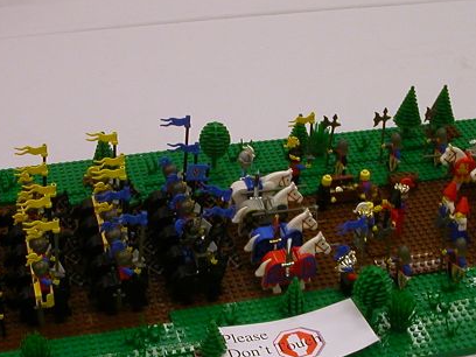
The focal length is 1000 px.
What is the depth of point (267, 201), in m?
1.02
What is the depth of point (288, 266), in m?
0.96
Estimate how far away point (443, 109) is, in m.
1.20
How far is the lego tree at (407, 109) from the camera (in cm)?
120.9
